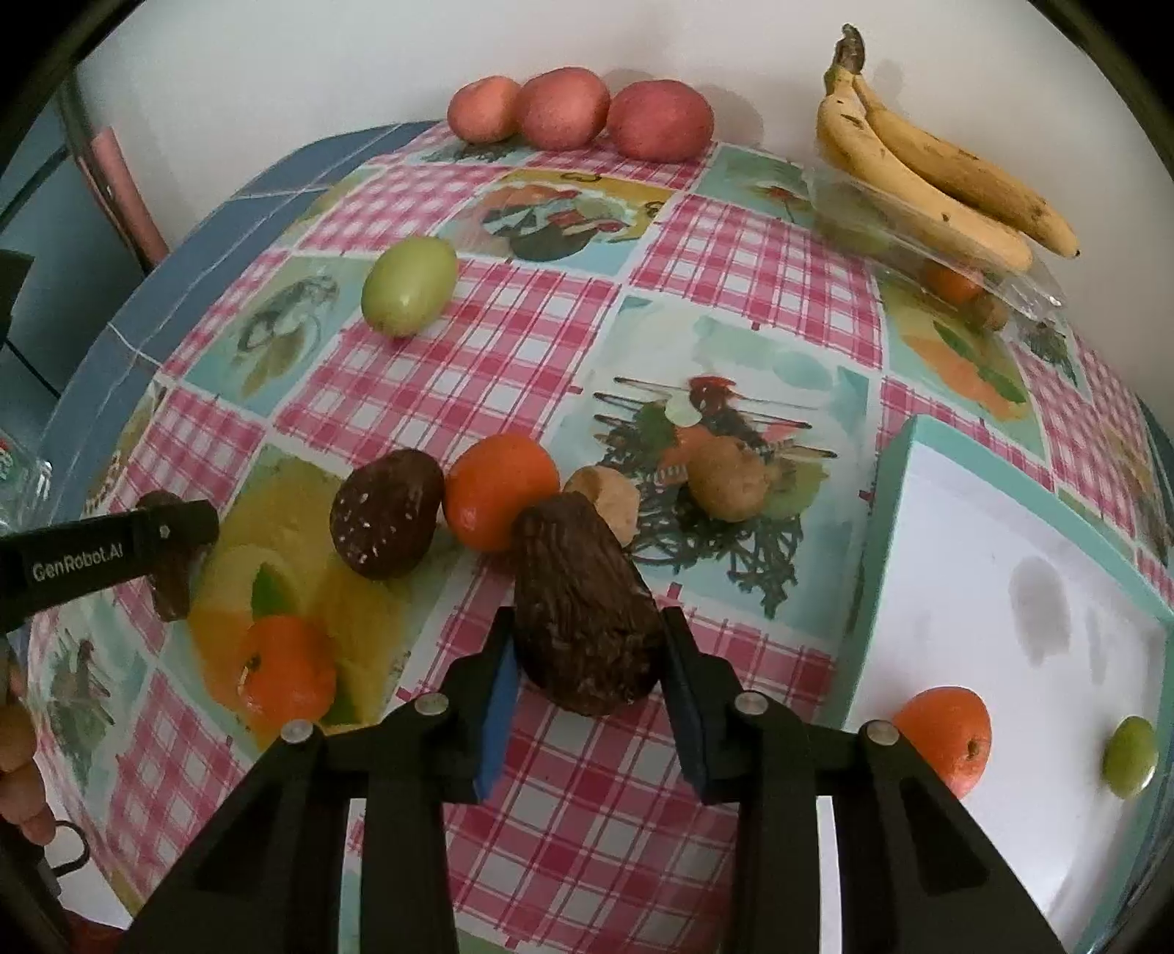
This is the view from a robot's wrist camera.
### To get the orange at (503, 475) onto the dark wrinkled avocado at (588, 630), is the required image direction down or up?
A. down B. up
A

### In terms of width, is the dark wrinkled avocado larger than 58 millimetres?
A. No B. Yes
A

